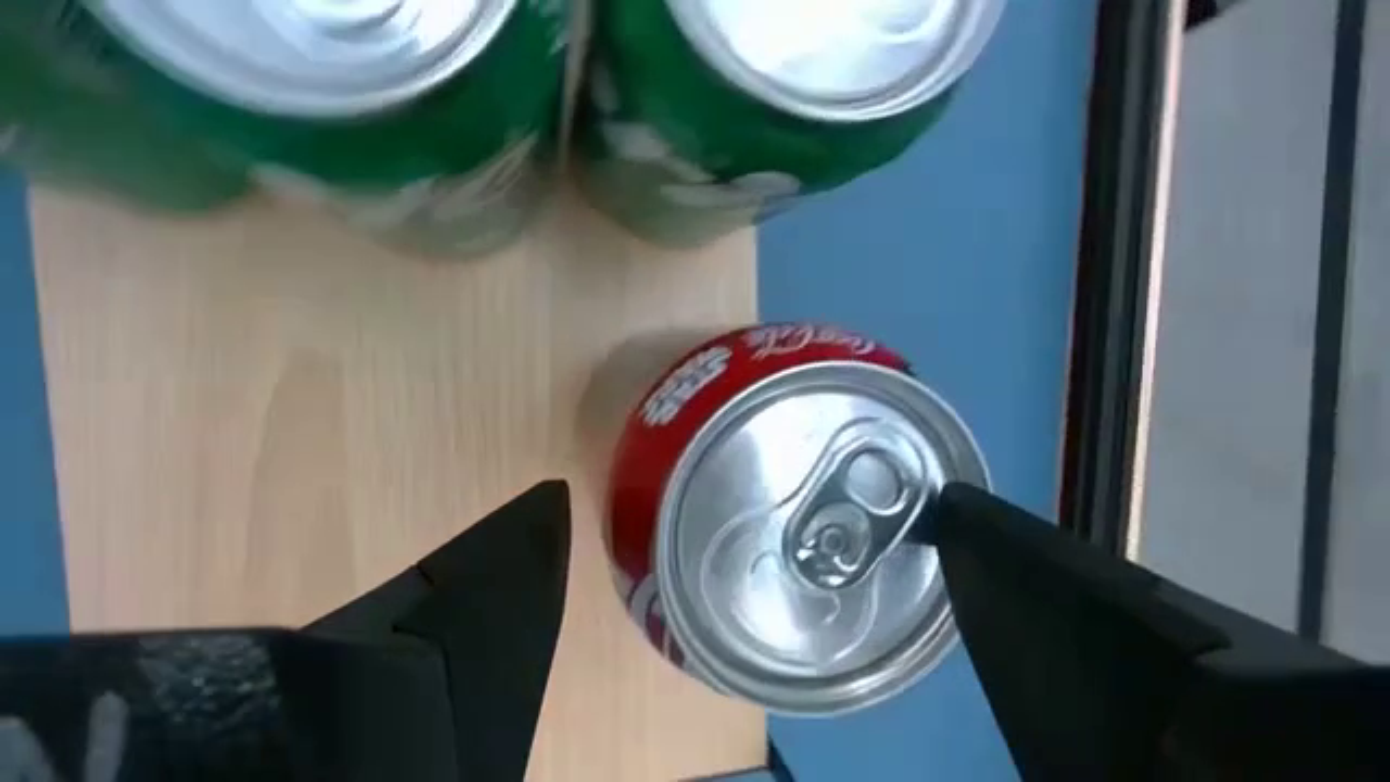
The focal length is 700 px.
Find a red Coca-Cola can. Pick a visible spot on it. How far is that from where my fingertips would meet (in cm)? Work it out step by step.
Where the fingertips would meet: pixel (772, 514), depth ≈ 10.9 cm
Red Coca-Cola can: pixel (793, 522), depth ≈ 10.7 cm
Ahead = object depth - fingertip depth = 10.7 - 10.9 = -0.2 cm
Right of the fingertips ≈ 0.3 cm
Down from the fingertips ≈ 0.1 cm
Distance = √(ahead² + right² + down²) = √((-0.2)² + 0.3² + 0.1²) = 0.4 cm
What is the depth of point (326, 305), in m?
0.194
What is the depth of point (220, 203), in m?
0.181
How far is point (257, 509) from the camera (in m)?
0.194
